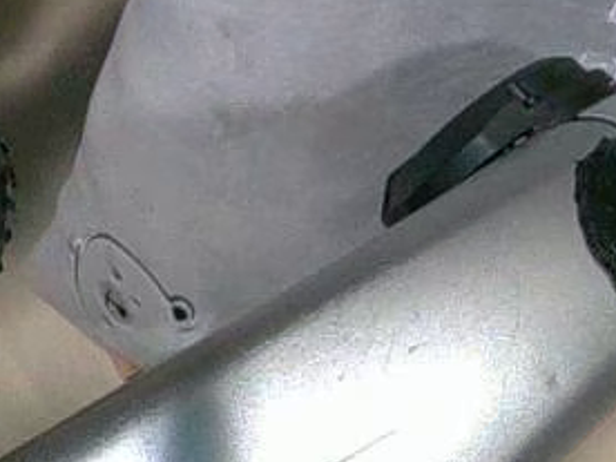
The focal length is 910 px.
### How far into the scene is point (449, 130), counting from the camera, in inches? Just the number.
9.9

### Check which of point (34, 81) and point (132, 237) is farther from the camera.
point (34, 81)

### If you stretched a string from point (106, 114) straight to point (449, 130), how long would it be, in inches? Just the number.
7.8

